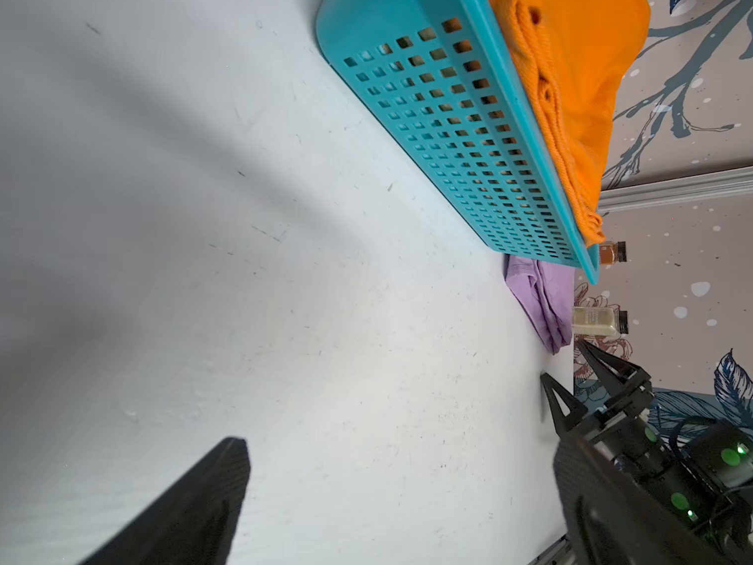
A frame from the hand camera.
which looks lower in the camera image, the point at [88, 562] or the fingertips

The point at [88, 562]

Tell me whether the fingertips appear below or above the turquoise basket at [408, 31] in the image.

Below

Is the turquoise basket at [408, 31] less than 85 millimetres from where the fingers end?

No

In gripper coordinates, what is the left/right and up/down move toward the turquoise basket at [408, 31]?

Right 1 millimetre, up 106 millimetres

